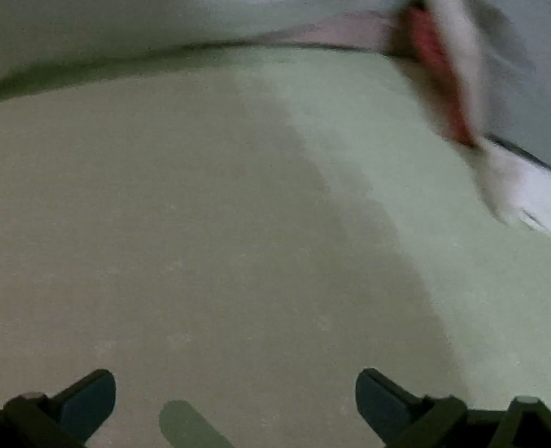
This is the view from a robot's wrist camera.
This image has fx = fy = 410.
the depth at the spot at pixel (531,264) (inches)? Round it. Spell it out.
eleven inches

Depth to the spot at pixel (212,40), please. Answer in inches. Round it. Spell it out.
seventeen inches

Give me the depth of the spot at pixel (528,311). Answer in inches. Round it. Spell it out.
nine inches

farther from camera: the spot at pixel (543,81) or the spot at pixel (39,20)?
the spot at pixel (39,20)

